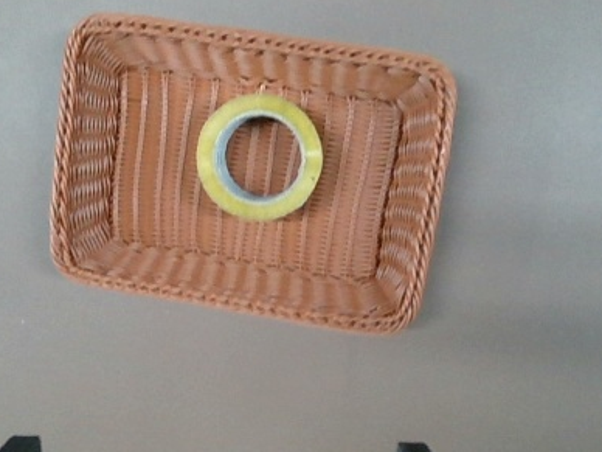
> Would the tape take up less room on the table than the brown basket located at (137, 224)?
yes
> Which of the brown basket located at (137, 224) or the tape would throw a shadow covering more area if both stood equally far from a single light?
the brown basket
